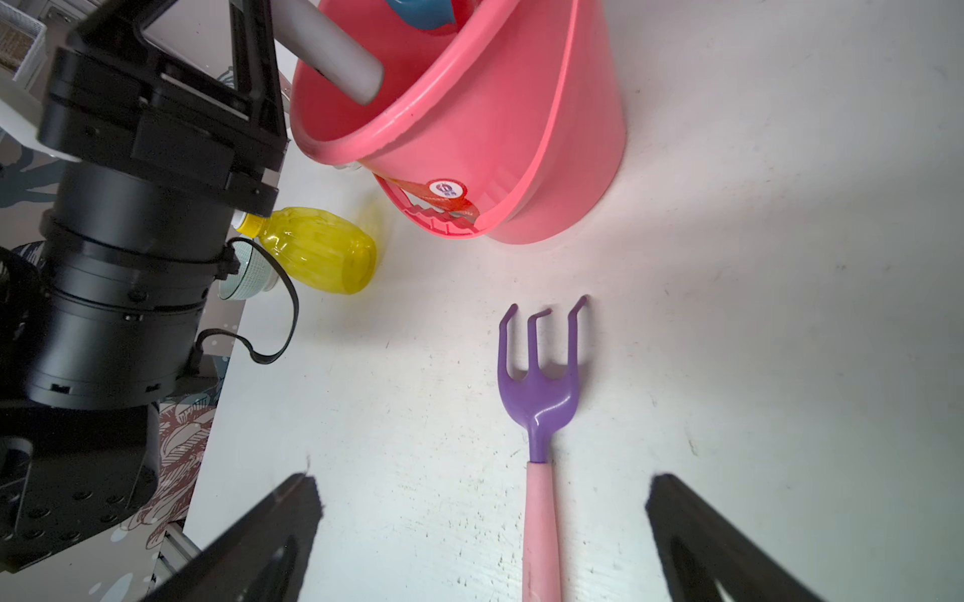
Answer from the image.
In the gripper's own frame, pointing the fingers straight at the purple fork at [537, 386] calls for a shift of 4 centimeters to the right and 8 centimeters down.
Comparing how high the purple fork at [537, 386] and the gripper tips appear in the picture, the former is higher.
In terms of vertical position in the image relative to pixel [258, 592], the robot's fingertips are further up.
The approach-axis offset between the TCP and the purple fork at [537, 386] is 13 centimeters.
